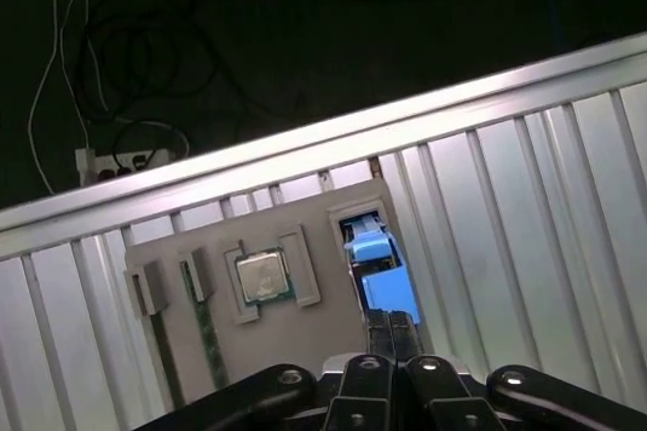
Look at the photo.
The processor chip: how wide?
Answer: 34 millimetres.
